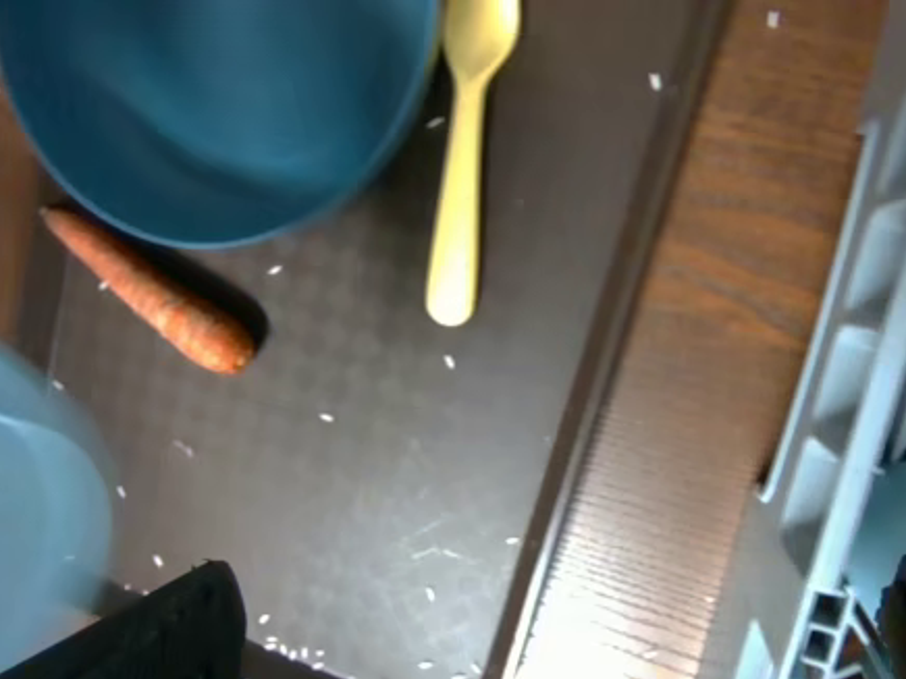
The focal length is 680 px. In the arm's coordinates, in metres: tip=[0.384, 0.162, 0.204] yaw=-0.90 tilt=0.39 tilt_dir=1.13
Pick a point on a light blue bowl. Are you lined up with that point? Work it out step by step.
Light blue bowl: at (217, 113)
Spot straight below the gripper: (637, 411)
Offset right in the picture ~ -0.201 m
Offset up in the picture ~ 0.138 m
Picture right, in the arm's axes = (cos(yaw), sin(yaw)) = (cos(-0.90), sin(-0.90)) = (0.622, -0.783)
Picture up, in the arm's axes = (-sin(yaw), cos(yaw)) = (0.783, 0.622)
Move = offset right * picture right + offset up * picture up = -0.201 * (0.622, -0.783) + 0.138 * (0.783, 0.622) = (-0.017, 0.243) m
New position = tip + move = (0.384, 0.162) + (-0.017, 0.243) = (0.367, 0.405) m
Length of the move = sqrt((-0.017)**2 + 0.243**2) = 0.244 m
Lined up (within 0.02 m)? 0.244 >= 0.02, so no
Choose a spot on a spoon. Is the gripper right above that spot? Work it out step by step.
Spoon: at (458, 262)
Spot straight below the gripper: (637, 411)
Offset right in the picture ~ -0.079 m
Offset up in the picture ~ 0.066 m
Picture right, in the arm's axes = (cos(yaw), sin(yaw)) = (cos(-0.90), sin(-0.90)) = (0.622, -0.783)
Picture up, in the arm's axes = (-sin(yaw), cos(yaw)) = (0.783, 0.622)
Move = offset right * picture right + offset up * picture up = -0.079 * (0.622, -0.783) + 0.066 * (0.783, 0.622) = (0.003, 0.103) m
New position = tip + move = (0.384, 0.162) + (0.003, 0.103) = (0.387, 0.265) m
Length of the move = sqrt(0.003**2 + 0.103**2) = 0.103 m
Lined up (within 0.02 m)? 0.103 >= 0.02, so no
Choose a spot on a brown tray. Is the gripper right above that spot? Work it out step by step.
Brown tray: at (356, 470)
Spot straight below the gripper: (637, 411)
Offset right in the picture ~ -0.136 m
Offset up in the picture ~ -0.034 m
Picture right, in the arm's axes = (cos(yaw), sin(yaw)) = (cos(-0.90), sin(-0.90)) = (0.622, -0.783)
Picture up, in the arm's axes = (-sin(yaw), cos(yaw)) = (0.783, 0.622)
Move = offset right * picture right + offset up * picture up = -0.136 * (0.622, -0.783) + (-0.034) * (0.783, 0.622) = (-0.111, 0.085) m
New position = tip + move = (0.384, 0.162) + (-0.111, 0.085) = (0.273, 0.247) m
Length of the move = sqrt((-0.111)**2 + 0.085**2) = 0.140 m
Lined up (within 0.02 m)? 0.140 >= 0.02, so no
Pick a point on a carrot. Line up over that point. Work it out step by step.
Carrot: at (208, 335)
Spot straight below the gripper: (637, 411)
Offset right in the picture ~ -0.194 m
Offset up in the picture ~ 0.032 m
Picture right, in the arm's axes = (cos(yaw), sin(yaw)) = (cos(-0.90), sin(-0.90)) = (0.622, -0.783)
Picture up, in the arm's axes = (-sin(yaw), cos(yaw)) = (0.783, 0.622)
Move = offset right * picture right + offset up * picture up = -0.194 * (0.622, -0.783) + 0.032 * (0.783, 0.622) = (-0.096, 0.172) m
New position = tip + move = (0.384, 0.162) + (-0.096, 0.172) = (0.288, 0.334) m
Length of the move = sqrt((-0.096)**2 + 0.172**2) = 0.197 m
Lined up already (within 0.02 m)? 0.197 >= 0.02, so no
